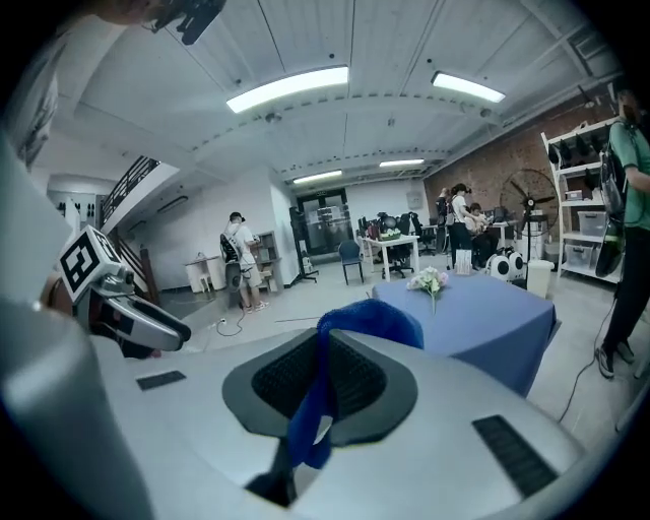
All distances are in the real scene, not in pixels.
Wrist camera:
Going straight from the spot at x=386, y=296 to the spot at x=266, y=304 covers 2.40 metres.
Relative to the camera, the spot at x=389, y=243 sits at a depth of 2.08 metres.
The range from the camera to the spot at x=386, y=296 is 0.68 metres.
